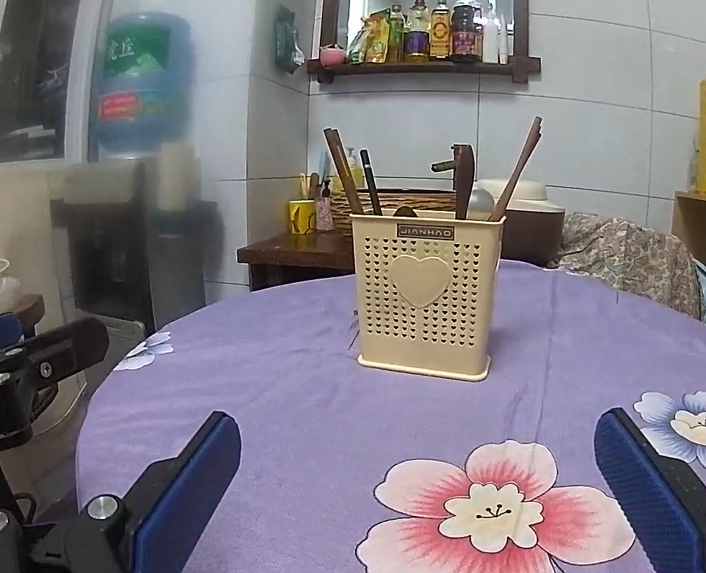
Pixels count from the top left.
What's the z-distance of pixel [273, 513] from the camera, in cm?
24.6 centimetres.
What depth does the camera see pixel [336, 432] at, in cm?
33.4 centimetres.
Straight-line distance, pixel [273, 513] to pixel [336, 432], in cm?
9.9 centimetres.
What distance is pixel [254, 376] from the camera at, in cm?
42.8 centimetres.
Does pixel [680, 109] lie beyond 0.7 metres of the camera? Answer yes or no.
Yes.
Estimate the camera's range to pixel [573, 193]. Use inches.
50.5 inches.
